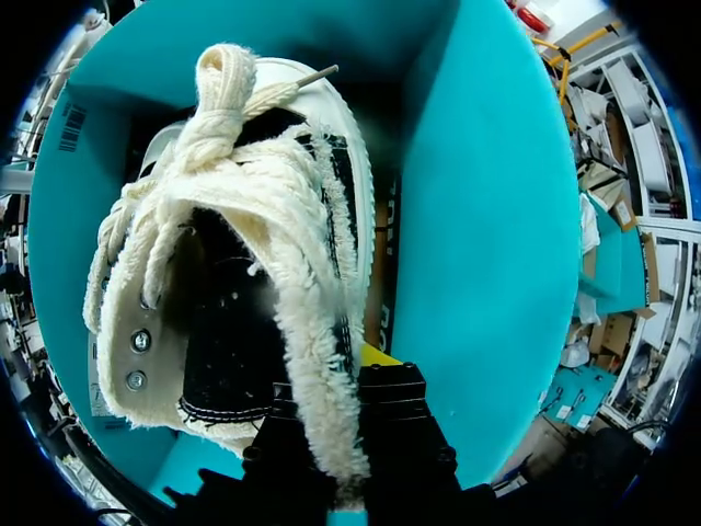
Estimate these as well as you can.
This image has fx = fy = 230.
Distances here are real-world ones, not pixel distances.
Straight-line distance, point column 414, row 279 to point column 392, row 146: 4.3 in.
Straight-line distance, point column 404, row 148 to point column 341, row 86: 3.4 in.
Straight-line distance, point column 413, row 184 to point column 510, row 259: 3.9 in.
